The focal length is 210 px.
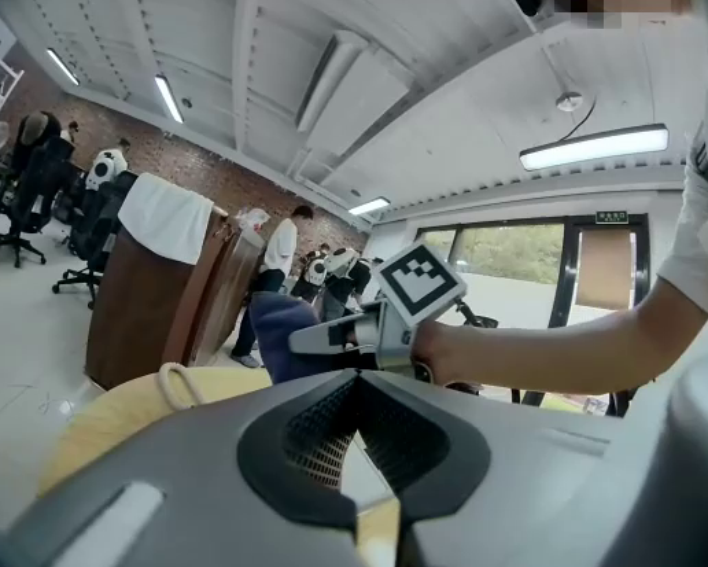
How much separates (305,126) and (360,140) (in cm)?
71.6

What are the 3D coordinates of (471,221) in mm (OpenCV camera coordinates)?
(1766, -911, 2777)

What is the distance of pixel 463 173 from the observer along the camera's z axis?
2.23 meters

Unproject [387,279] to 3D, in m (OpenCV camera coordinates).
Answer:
(0.030, -0.004, 0.183)

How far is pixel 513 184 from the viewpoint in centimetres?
193.8

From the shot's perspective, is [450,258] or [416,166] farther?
[450,258]

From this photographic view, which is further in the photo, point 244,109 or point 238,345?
point 244,109

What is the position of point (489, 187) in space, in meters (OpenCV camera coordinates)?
(1.760, -1.225, 2.236)

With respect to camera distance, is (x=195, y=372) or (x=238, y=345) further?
(x=238, y=345)

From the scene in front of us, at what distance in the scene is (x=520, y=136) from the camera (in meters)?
1.34

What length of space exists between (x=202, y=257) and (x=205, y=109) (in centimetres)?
366.2

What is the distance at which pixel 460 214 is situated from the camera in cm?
275.6

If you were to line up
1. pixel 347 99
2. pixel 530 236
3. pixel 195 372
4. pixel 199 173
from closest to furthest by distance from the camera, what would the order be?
pixel 195 372, pixel 347 99, pixel 530 236, pixel 199 173

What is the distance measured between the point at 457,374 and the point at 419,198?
139.38 inches

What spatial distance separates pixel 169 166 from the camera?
2.62 metres

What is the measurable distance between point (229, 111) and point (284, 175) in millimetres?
1558

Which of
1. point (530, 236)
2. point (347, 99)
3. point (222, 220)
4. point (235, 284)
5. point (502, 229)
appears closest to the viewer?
point (222, 220)

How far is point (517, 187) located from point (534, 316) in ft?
4.85

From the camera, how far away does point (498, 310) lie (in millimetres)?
2182

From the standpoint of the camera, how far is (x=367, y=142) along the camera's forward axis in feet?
7.03

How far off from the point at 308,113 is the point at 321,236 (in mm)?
2522

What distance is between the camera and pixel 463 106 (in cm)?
135.8

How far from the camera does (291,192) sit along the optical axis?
3780mm
